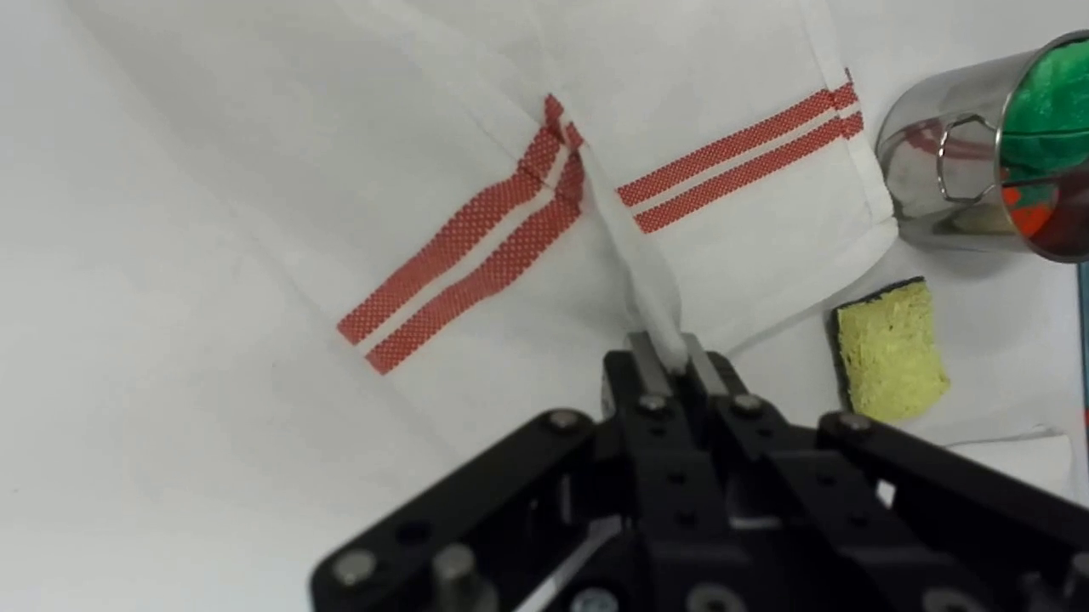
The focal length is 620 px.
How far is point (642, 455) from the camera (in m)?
0.106
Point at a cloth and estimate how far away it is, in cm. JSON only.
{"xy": [740, 281], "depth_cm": 30.3}
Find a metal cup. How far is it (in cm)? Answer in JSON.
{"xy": [932, 167], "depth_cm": 29.0}
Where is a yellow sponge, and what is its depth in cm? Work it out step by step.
Position in the image: (892, 352)
Edges: (874, 292), (902, 421)
Apparent span = sqrt((902 - 874)**2 + (421 - 292)**2) = 132 px
True span ~ 7.0 cm
Distance from the camera = focal length * true span / apparent span = 620 * 7.0 / 132 = 32.9 cm
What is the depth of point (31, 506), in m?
0.241
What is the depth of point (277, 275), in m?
0.252
